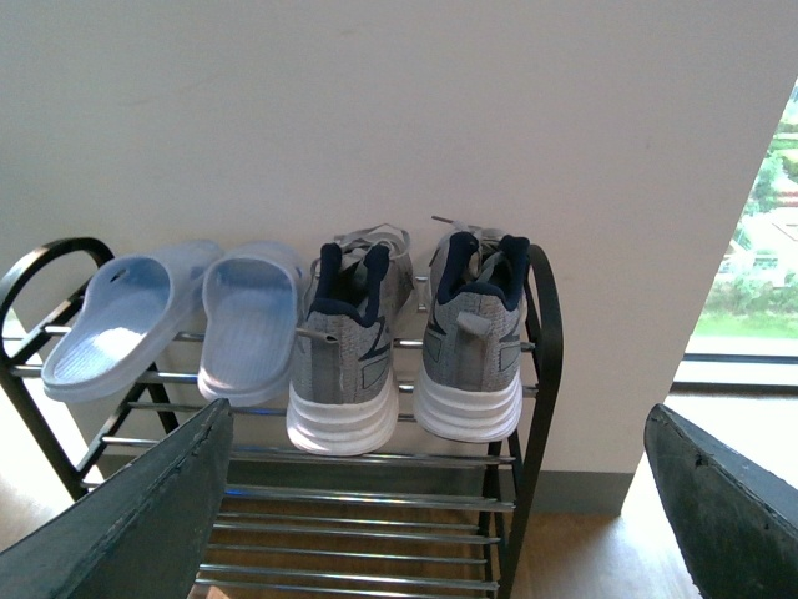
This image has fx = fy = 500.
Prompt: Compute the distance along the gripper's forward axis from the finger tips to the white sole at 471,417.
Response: 17.2 cm

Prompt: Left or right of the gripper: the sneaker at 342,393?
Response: Left

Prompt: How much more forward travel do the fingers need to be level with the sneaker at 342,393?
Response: 16.7 cm

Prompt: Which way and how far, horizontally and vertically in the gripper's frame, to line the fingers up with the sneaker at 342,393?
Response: 4.4 cm left, 13.4 cm down

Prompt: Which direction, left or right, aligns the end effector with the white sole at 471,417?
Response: Right

